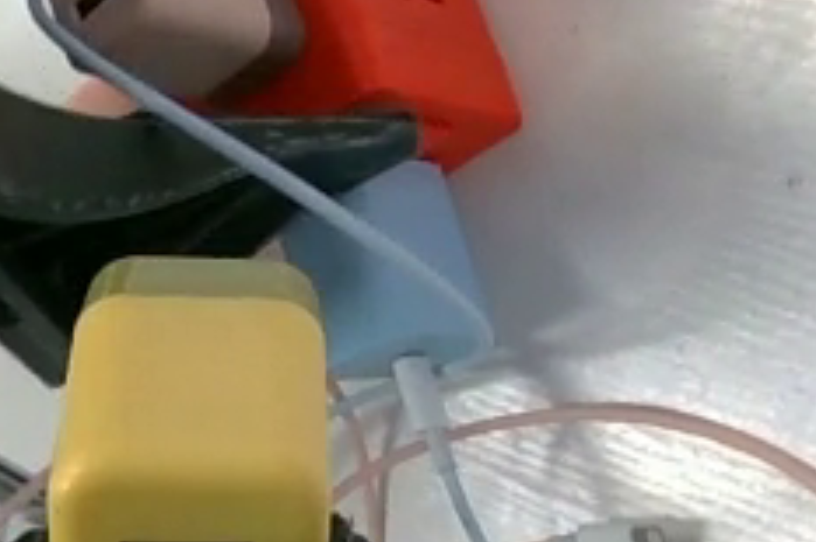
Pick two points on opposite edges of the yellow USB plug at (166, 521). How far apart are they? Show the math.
Actual span ~ 2.5 cm
Opposite edges: (50, 521), (327, 521)
Span in the image = 327 - 50 = 277 px
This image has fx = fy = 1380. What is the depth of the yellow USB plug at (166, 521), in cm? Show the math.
Depth = focal length * actual span / span in the image = 1380 * 2.5 / 277 = 12.5 cm
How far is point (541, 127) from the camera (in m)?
0.31
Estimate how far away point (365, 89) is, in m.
0.27
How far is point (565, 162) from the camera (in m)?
0.30
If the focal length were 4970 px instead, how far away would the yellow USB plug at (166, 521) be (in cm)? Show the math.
Depth = focal length * actual span / span in the image = 4970 * 2.5 / 277 = 44.9 cm
